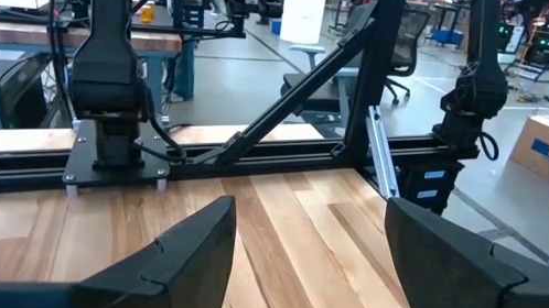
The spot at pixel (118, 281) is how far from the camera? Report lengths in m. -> 0.059
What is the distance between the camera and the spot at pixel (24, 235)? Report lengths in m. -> 0.381
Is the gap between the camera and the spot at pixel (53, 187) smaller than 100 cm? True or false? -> True
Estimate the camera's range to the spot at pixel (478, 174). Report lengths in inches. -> 99.7
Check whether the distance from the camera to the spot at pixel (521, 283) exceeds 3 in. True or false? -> False
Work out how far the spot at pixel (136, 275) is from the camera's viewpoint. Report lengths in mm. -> 61
